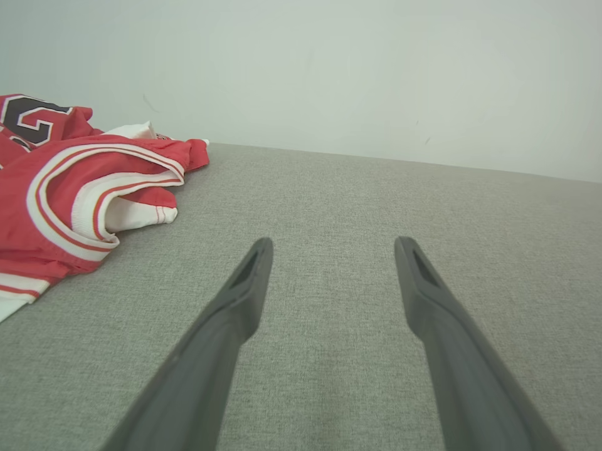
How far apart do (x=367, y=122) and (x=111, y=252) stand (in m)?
0.539

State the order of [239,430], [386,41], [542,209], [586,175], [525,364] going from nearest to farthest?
[239,430] → [525,364] → [542,209] → [386,41] → [586,175]

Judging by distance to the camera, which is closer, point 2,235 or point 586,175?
point 2,235

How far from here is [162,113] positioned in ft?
2.180

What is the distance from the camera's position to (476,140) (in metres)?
0.639

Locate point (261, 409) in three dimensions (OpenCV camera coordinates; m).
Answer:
(-0.022, 0.106, 0.171)

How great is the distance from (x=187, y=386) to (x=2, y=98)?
363mm

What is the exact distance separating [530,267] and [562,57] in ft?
1.851

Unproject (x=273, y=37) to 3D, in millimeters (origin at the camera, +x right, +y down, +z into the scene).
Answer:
(-49, -350, 582)

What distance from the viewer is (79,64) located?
2.068 feet

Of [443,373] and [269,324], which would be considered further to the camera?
[269,324]

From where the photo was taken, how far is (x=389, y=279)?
240 mm

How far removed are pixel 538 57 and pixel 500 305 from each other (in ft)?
1.976

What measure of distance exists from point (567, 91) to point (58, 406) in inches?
34.85

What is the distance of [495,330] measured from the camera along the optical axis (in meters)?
0.206

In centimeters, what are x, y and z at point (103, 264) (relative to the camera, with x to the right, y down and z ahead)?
(-15.5, 3.1, 25.0)

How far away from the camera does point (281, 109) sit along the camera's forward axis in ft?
2.110

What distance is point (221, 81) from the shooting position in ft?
2.054

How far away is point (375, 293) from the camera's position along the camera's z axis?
0.229 m

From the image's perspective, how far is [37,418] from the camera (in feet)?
0.548

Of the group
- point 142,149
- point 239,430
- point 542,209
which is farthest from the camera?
point 542,209

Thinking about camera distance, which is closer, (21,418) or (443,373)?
(443,373)

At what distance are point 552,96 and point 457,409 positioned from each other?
786mm
